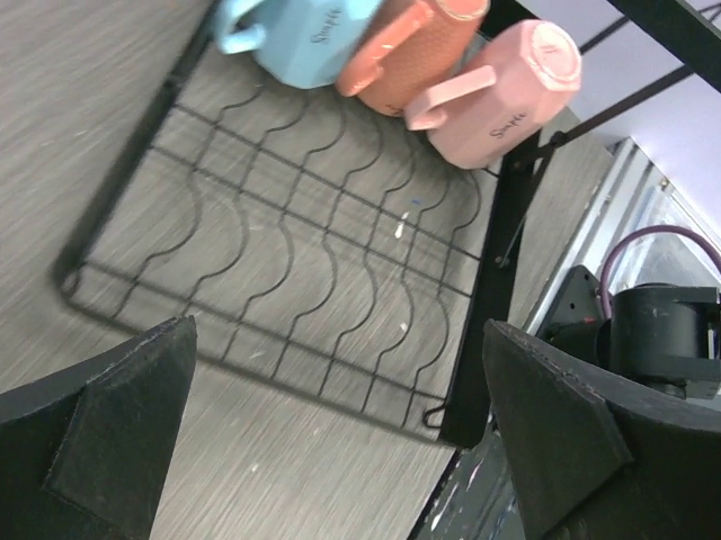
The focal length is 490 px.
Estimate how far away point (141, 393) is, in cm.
11.0
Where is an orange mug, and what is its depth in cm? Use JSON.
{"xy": [421, 33], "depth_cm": 33.9}
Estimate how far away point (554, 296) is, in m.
0.481
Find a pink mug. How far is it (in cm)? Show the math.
Location: (484, 109)
Edge pixels: (472, 60), (529, 135)
Size in pixels = sqrt((529 - 472)**2 + (135 - 60)**2) = 94 px
True size ~ 7.3 cm
Depth = focal length * true size / size in pixels = 490 * 7.3 / 94 = 38.1 cm
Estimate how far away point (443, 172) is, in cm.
43.4
